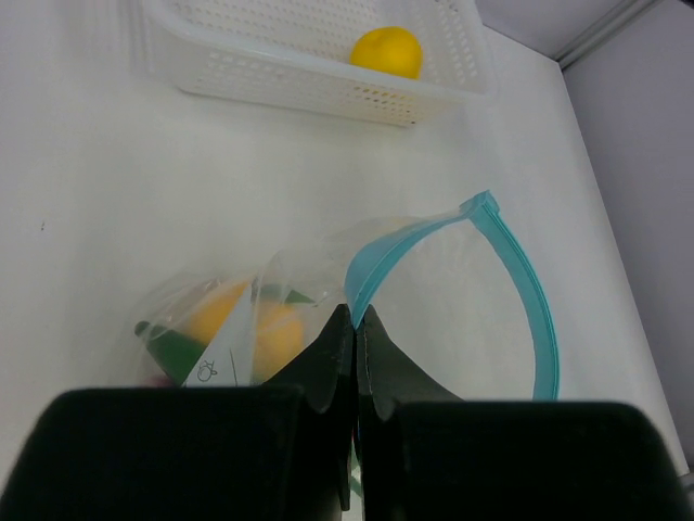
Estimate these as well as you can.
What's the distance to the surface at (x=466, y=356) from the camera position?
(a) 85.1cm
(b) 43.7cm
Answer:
(b)
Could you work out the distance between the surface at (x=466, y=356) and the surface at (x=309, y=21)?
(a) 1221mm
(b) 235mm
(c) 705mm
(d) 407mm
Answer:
(d)
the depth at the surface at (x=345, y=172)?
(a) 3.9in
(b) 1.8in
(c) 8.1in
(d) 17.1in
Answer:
(d)
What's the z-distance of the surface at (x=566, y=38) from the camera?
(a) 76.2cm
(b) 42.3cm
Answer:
(a)
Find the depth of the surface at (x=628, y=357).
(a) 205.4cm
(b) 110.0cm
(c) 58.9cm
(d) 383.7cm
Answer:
(c)
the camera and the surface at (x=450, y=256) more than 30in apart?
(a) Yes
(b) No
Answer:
(b)
